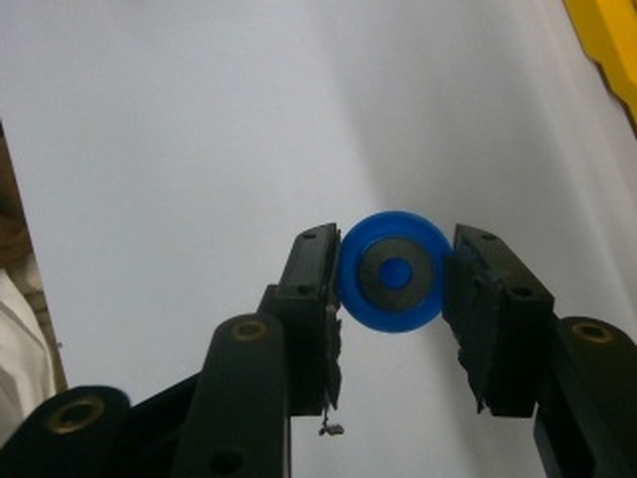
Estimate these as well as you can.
> Can you tell how far the point at x=632, y=303 is from the camera?
[A] 309 mm
[B] 469 mm
[C] 204 mm
[D] 710 mm
[C]
> How far from the camera would you say the point at x=516, y=136 is?
[A] 218 mm
[B] 400 mm
[C] 119 mm
[A]
> Is the point at x=96, y=216 less than 440 mm away from where the picture was taken?
[A] No
[B] Yes
[B]
